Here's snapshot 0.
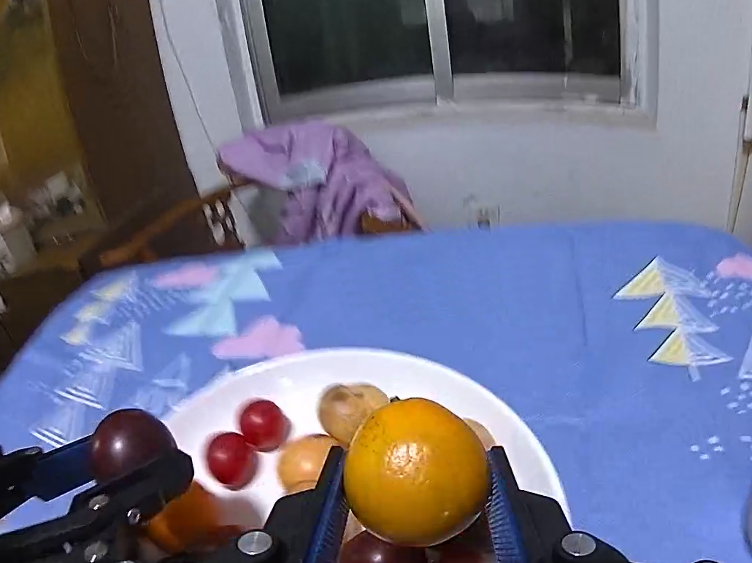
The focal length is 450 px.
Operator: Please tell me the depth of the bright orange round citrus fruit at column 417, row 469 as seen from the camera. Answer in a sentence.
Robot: In camera coordinates, the bright orange round citrus fruit at column 417, row 469 has a depth of 101 millimeters.
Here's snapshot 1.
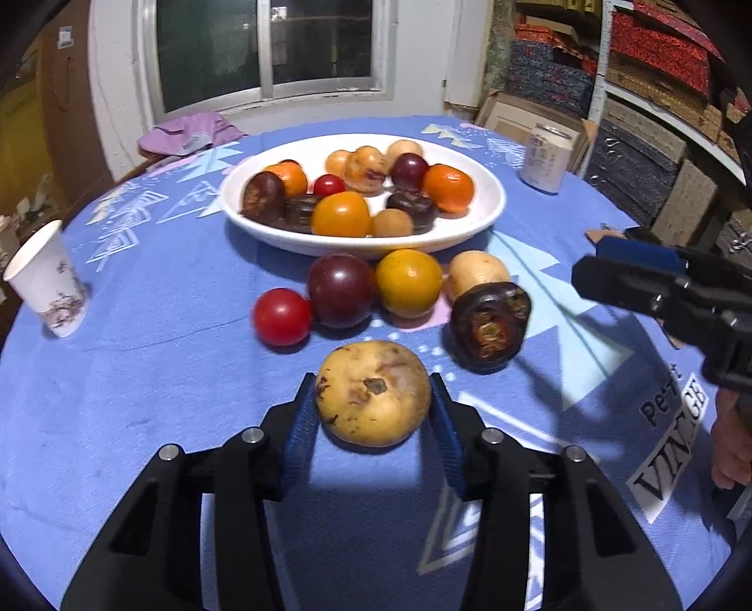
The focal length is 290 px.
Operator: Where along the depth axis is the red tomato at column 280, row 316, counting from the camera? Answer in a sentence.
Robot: Along the camera's viewing axis, the red tomato at column 280, row 316 is 136 millimeters out.
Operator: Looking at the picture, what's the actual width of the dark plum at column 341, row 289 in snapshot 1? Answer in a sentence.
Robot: A grasp on the dark plum at column 341, row 289 in snapshot 1 requires a jaw opening of about 34 millimeters.
